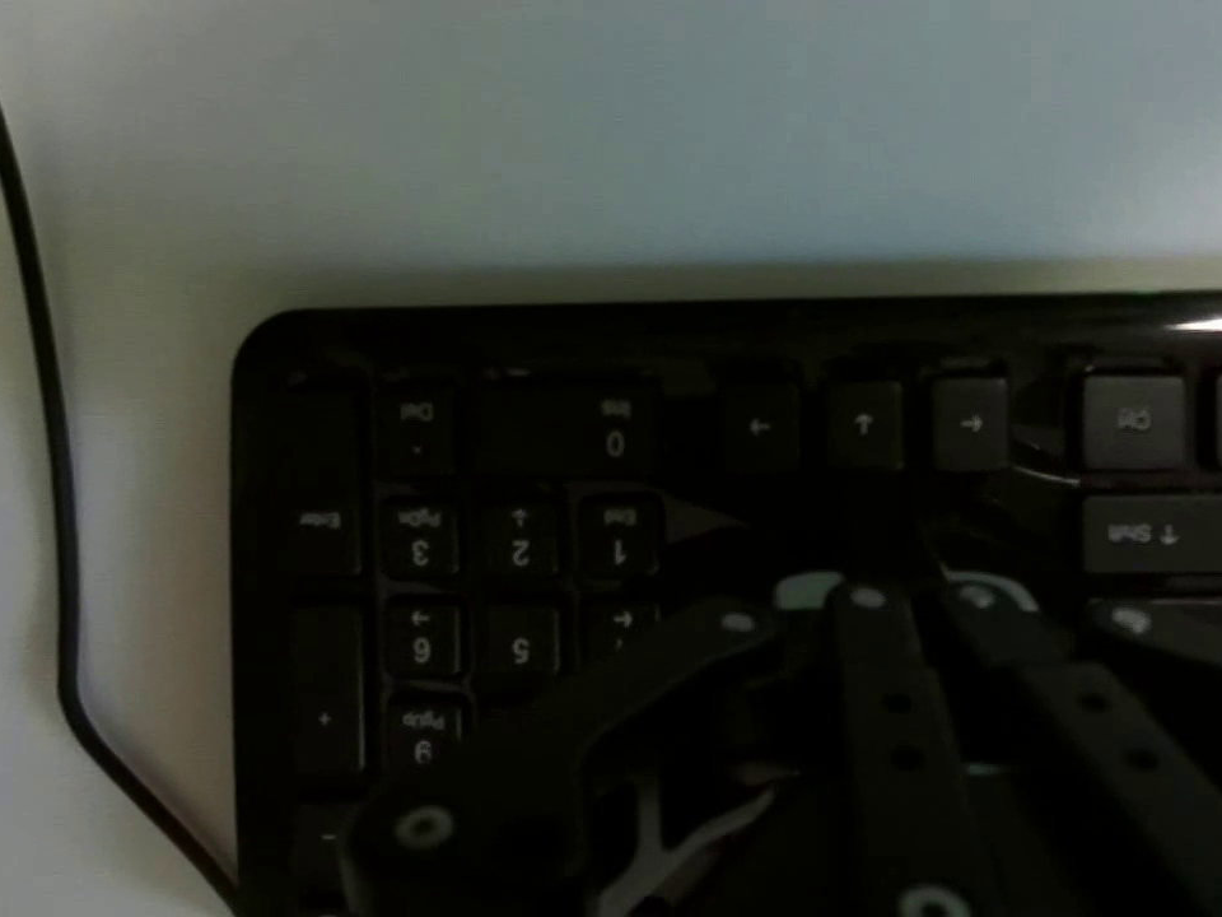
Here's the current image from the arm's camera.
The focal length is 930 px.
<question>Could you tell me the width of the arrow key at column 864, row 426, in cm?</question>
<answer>1.4</answer>
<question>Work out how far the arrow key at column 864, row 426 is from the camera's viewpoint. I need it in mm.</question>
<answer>172</answer>
